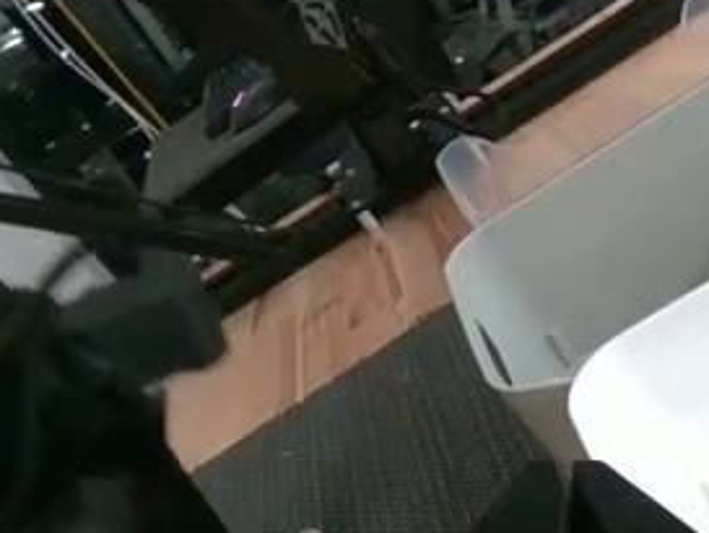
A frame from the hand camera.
[request] What's the distance to point (x=383, y=427) from the camera position?
[reply] 0.451 metres
[request] is point (x=396, y=248) further away than 2 metres from cam
Return a boolean.
[reply] False
[request] Tell me how far into the scene point (x=367, y=482) sits, measured from the camera.
[reply] 0.416 metres
[request] Tell me: point (x=377, y=513) or point (x=616, y=443), which is nearer the camera?
[reply] Point (x=616, y=443)
[request] What is the depth value of point (x=323, y=531)?
[reply] 0.403 metres
[request] Tell me how far into the scene point (x=409, y=367) sits, measured from the camera.
[reply] 0.487 metres
